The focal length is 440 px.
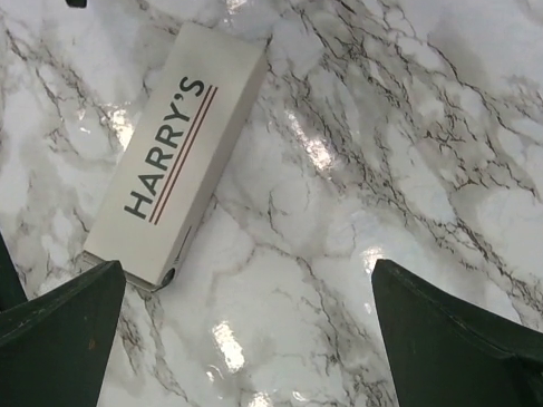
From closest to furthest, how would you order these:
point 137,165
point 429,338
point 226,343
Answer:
point 429,338 < point 137,165 < point 226,343

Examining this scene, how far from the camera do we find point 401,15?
305 millimetres

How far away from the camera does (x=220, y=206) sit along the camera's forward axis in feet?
1.012

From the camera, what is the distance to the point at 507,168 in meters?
0.291

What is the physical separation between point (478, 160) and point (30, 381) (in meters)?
0.286

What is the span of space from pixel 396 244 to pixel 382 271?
165 millimetres

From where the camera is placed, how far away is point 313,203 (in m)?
0.302

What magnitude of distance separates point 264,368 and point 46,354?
0.730 ft

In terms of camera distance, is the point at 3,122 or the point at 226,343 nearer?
the point at 226,343

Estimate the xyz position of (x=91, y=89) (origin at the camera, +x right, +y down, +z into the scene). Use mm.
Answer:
(-134, -85, 324)

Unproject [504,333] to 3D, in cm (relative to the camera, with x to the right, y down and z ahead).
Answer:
(4.5, 2.5, 8.3)

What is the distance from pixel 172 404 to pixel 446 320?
26.3 centimetres

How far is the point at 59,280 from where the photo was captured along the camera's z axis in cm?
31.6

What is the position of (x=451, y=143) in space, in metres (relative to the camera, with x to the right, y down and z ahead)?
(0.120, -0.040, 0.296)

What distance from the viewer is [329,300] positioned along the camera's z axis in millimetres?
296

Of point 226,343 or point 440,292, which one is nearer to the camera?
point 440,292

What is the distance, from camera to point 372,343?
11.48 inches

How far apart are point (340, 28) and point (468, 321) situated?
263 millimetres

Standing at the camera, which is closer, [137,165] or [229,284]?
[137,165]

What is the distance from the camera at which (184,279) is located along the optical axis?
1.008ft

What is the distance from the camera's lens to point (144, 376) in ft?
1.002

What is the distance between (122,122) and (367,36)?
185 millimetres

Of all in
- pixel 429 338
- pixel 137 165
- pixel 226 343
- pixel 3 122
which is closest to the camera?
pixel 429 338
